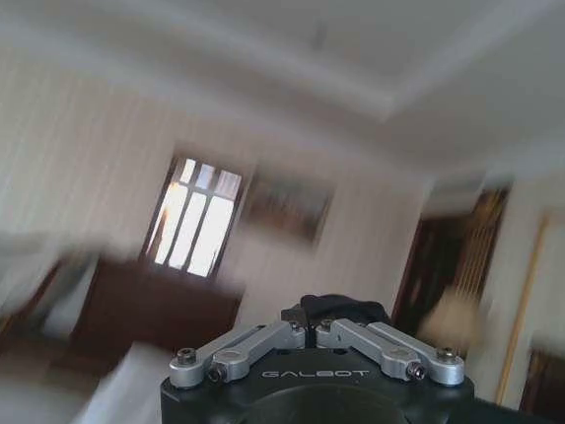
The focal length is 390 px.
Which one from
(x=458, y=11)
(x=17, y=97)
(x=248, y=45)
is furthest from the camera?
(x=17, y=97)

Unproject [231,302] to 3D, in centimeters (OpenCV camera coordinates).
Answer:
(-39.1, 68.7, 294.5)

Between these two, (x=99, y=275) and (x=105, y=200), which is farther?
(x=105, y=200)

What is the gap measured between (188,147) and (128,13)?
3.839 ft

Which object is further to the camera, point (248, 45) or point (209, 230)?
point (209, 230)

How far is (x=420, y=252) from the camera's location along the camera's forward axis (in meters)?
3.759

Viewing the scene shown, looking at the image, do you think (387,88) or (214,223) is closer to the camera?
(387,88)

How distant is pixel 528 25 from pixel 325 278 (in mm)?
2555

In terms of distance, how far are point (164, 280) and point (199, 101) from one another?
1.614 meters

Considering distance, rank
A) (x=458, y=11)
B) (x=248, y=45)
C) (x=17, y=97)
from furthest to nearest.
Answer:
1. (x=17, y=97)
2. (x=248, y=45)
3. (x=458, y=11)

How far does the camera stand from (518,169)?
2862 millimetres

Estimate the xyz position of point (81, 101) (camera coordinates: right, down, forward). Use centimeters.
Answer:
(-168.8, -93.1, 327.8)

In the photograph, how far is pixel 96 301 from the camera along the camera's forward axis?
2.706 metres

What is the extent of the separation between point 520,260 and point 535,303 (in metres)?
0.338

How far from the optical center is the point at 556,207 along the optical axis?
2.451 metres

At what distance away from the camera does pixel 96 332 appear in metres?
2.684

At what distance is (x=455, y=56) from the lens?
2103 mm

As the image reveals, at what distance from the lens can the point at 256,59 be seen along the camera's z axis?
8.846 feet

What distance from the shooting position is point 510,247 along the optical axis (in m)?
2.712

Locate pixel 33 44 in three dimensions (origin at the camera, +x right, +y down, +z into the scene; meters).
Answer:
(-2.044, -1.369, 3.213)

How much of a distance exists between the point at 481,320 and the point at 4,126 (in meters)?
3.978

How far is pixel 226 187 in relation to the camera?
3.502 meters

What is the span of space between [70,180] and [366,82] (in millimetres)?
2487
